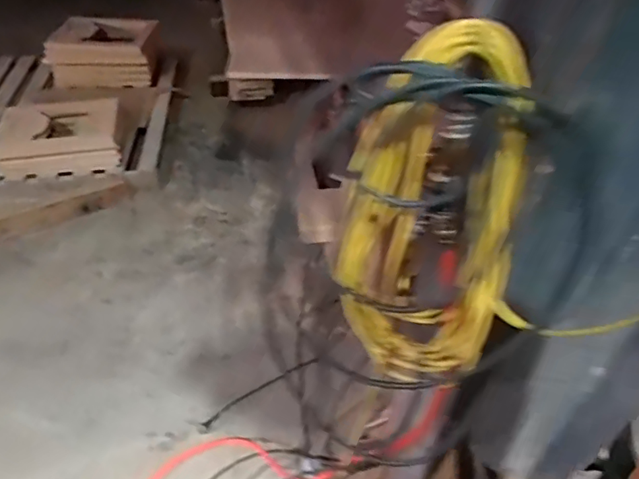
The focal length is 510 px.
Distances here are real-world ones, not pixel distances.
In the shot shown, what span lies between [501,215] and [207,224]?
1.834 metres

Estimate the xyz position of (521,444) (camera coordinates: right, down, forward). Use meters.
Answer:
(0.475, 0.481, 1.165)

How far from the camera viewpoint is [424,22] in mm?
1609

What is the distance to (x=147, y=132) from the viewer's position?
8.087ft

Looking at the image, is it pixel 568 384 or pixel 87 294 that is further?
pixel 87 294

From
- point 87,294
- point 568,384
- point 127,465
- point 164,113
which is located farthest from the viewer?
point 164,113

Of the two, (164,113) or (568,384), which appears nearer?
(568,384)

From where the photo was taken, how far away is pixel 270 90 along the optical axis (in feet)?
8.744

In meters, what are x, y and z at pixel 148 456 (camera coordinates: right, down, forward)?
(-0.490, 0.620, 1.458)

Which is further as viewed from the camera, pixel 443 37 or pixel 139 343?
pixel 139 343

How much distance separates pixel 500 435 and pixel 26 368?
1.431 metres

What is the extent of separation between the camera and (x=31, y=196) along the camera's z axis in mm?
2215

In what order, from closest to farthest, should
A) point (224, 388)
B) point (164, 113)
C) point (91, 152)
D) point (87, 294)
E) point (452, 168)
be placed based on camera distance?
point (452, 168), point (224, 388), point (87, 294), point (91, 152), point (164, 113)

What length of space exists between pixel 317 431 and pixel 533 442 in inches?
23.72

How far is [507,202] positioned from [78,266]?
6.006ft

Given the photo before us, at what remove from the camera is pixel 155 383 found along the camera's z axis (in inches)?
64.32

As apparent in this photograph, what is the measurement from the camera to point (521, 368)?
3.284 feet

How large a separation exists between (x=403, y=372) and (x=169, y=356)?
120.7 cm

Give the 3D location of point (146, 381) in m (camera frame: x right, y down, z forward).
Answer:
(-0.550, 0.454, 1.637)

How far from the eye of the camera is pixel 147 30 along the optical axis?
2.646 meters

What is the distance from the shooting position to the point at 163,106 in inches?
100.62

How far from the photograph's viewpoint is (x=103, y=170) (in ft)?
7.250

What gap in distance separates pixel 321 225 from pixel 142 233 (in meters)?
0.956
